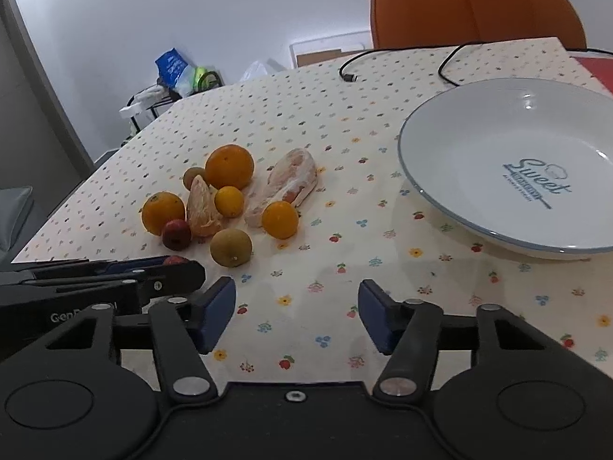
<question>how wide the brownish-green round fruit at (229, 246) is, in centimeters?</question>
<answer>2.9 centimeters.</answer>
<question>how far away is the brownish-green round fruit at (229, 246) from the camera in this shot
Report lengths in centimeters.</question>
<answer>22.4 centimeters.</answer>
<question>Measure the straight-line distance from the white bowl at (546, 169) to the brownish-green round fruit at (229, 246). Report lengths in centimeters.</question>
<answer>23.2 centimeters.</answer>
